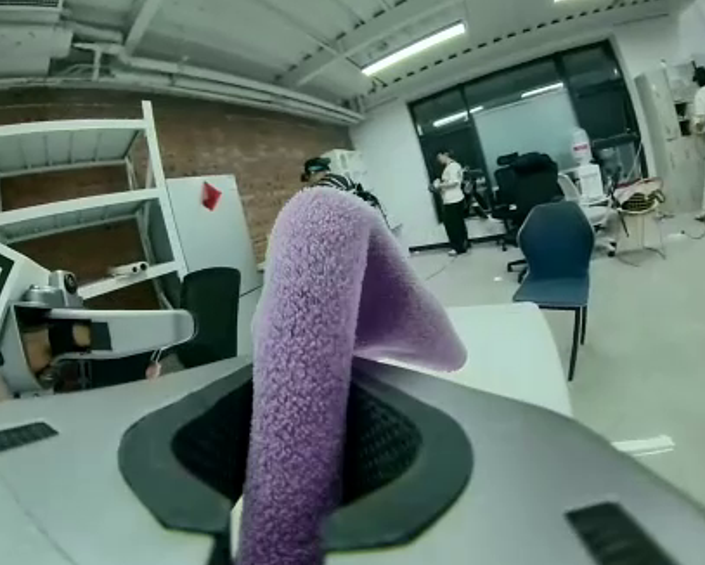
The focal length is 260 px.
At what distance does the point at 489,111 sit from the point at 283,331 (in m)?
4.842

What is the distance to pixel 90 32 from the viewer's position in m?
0.657

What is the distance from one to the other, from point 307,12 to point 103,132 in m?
2.051

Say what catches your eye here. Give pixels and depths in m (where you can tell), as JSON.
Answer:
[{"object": "cloth", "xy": [316, 357], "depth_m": 0.075}, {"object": "blue chair", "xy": [556, 253]}]

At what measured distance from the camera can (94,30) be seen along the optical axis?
0.669 metres

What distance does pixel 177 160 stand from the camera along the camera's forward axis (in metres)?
1.765

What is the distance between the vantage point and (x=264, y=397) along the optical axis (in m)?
0.074

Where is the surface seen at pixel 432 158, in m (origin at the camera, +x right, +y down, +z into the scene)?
(1.436, -2.062, 4.165)

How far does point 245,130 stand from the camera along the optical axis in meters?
2.374

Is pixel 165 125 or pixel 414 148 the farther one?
pixel 414 148

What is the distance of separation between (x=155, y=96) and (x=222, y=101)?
767 millimetres

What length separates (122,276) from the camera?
38.81 inches

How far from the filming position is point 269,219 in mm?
2692

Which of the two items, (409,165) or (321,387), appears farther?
(409,165)

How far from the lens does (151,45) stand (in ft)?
4.002

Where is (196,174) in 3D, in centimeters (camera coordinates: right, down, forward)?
(-138.8, -94.0, 193.1)

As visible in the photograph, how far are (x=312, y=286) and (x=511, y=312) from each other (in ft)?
2.086
